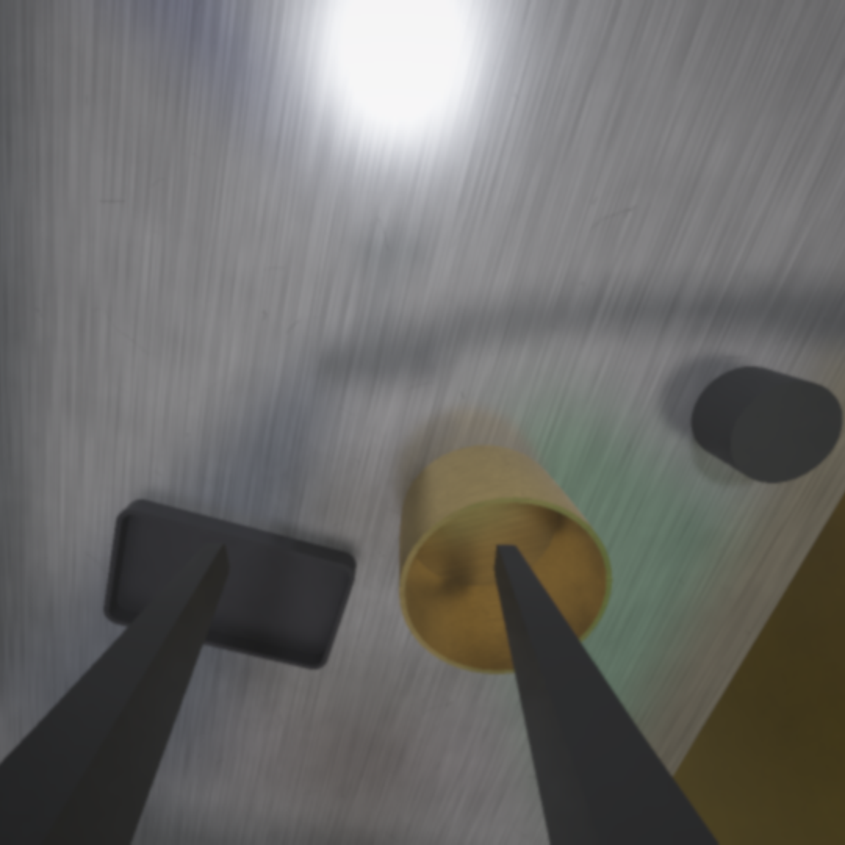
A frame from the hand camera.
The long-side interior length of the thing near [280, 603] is 121 millimetres.
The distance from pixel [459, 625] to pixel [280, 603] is 103 millimetres.
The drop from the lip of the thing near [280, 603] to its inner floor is 8 millimetres.
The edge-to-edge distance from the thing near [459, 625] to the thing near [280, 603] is 29 millimetres.
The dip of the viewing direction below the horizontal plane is 71 degrees.
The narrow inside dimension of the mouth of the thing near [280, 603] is 69 millimetres.
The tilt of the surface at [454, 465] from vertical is 3 degrees.
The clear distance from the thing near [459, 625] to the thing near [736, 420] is 71 millimetres.
